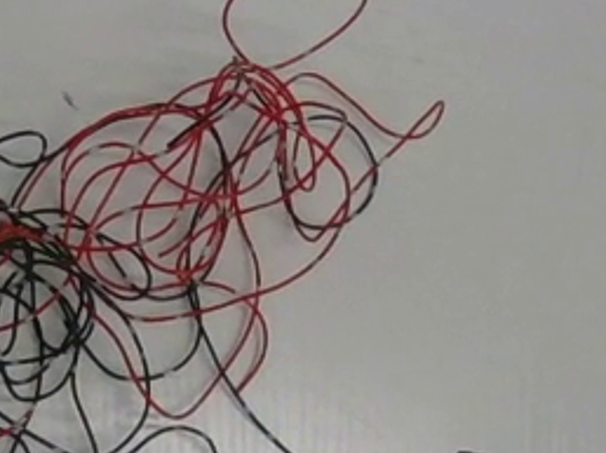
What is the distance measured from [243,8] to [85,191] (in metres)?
0.094

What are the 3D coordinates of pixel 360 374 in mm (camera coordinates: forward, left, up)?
(333, -20, -54)

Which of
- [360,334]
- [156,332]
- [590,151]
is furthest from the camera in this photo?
[590,151]

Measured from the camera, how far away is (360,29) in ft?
1.202

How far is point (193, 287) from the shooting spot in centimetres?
31.8

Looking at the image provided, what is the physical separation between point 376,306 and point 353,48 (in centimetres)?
9.9

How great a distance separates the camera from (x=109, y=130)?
321 millimetres

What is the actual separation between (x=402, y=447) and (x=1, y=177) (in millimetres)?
172

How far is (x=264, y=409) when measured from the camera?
1.040ft

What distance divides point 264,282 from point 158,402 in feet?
0.191

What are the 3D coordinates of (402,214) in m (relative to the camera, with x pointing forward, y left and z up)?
(0.354, -0.035, 0.004)

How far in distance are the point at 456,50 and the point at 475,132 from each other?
3.3 centimetres

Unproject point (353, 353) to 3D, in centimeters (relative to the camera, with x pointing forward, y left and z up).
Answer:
(33.4, -1.7, -4.6)

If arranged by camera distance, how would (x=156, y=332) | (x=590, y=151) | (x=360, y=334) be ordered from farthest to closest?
1. (x=590, y=151)
2. (x=360, y=334)
3. (x=156, y=332)

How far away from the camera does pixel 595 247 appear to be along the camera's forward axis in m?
0.381

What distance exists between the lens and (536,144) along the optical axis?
1.255 feet

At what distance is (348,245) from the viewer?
0.343 meters

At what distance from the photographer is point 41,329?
294 millimetres

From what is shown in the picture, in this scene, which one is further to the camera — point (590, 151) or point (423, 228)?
point (590, 151)

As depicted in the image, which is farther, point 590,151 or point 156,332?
point 590,151

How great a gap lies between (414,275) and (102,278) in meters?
0.118

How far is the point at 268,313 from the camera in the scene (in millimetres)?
326
